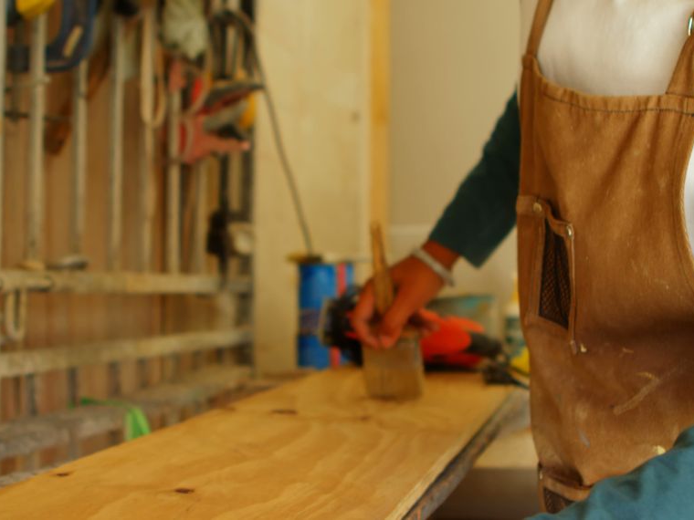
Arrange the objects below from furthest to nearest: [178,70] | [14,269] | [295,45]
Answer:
[295,45]
[178,70]
[14,269]

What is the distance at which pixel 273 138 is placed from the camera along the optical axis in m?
2.95

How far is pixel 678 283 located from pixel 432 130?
8.91 ft

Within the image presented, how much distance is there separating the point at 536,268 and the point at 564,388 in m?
0.17

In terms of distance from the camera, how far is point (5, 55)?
5.05 ft

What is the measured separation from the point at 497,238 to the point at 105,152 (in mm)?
1078

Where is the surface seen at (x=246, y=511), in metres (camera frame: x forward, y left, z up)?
(0.81, 0.10, -0.25)

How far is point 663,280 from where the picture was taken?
0.89 metres

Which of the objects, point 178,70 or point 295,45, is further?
point 295,45

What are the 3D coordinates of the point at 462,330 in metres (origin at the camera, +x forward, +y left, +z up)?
(2.00, -0.29, -0.18)

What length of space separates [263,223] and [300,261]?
1.36ft

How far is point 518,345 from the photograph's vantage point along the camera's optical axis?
258cm

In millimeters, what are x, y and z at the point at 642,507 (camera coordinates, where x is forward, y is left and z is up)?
(541, -203, -171)

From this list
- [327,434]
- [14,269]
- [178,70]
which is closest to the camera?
[327,434]

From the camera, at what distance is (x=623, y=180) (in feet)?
3.00

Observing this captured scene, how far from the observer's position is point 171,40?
1.94 metres

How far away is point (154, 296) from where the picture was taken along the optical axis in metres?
2.23

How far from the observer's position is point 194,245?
2267 mm

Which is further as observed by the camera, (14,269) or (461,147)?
(461,147)

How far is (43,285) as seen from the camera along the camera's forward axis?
1553mm

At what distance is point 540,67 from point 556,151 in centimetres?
15

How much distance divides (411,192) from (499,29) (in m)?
0.80

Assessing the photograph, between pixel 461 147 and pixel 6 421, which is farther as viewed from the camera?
pixel 461 147
